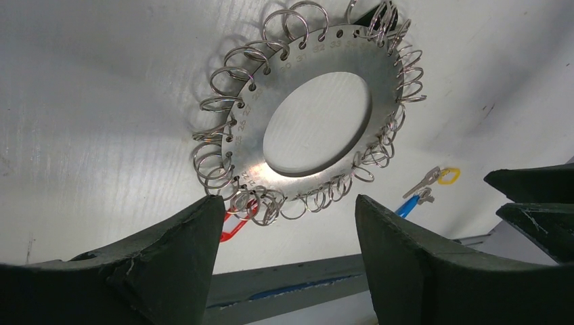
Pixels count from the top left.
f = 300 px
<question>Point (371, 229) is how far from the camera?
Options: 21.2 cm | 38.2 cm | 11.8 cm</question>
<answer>11.8 cm</answer>
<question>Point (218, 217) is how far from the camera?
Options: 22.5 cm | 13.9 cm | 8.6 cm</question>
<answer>13.9 cm</answer>
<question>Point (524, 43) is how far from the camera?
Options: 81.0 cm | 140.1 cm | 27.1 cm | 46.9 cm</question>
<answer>27.1 cm</answer>
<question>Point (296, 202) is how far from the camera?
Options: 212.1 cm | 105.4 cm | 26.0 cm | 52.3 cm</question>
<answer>26.0 cm</answer>
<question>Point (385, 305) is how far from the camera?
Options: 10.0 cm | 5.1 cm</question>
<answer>10.0 cm</answer>
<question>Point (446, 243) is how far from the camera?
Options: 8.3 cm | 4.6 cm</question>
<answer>8.3 cm</answer>
